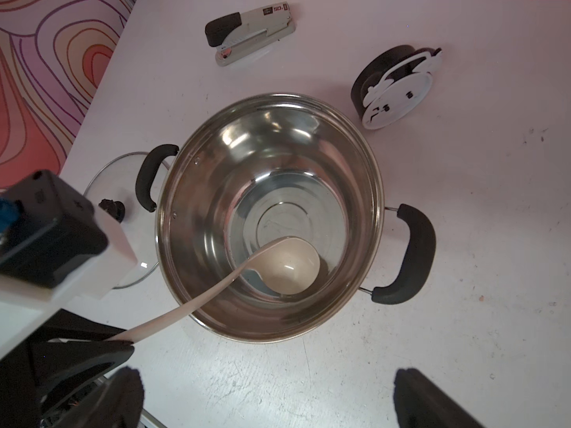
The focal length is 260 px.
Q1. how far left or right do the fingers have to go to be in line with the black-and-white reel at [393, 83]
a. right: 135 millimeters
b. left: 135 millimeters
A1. a.

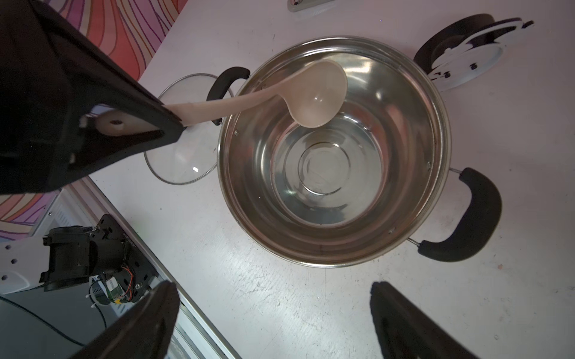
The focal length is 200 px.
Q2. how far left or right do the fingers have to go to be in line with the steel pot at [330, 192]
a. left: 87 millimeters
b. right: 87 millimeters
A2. b.

